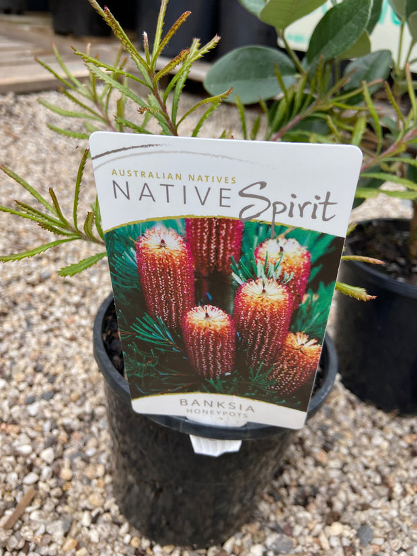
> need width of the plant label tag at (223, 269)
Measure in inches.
4.3 in.
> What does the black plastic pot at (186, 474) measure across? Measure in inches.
6.4 in.
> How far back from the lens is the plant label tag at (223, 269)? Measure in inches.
12.8 in.
